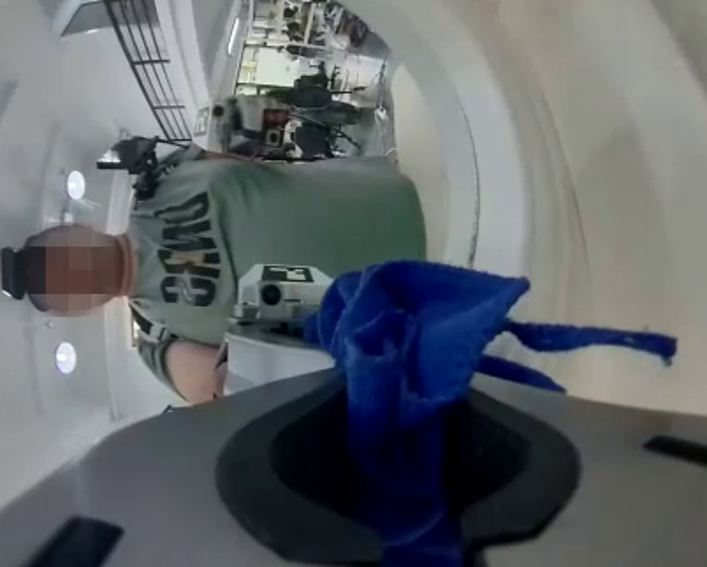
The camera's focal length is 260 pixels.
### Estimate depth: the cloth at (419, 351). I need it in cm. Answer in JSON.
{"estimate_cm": 8.1}

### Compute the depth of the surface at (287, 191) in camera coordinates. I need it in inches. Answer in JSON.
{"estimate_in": 17.6}

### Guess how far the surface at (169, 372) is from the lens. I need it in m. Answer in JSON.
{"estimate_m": 0.464}

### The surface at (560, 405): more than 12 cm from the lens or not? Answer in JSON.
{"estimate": false}

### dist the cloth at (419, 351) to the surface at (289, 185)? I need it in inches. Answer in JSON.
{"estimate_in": 17.2}

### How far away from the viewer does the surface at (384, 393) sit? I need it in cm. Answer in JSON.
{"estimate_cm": 8.0}

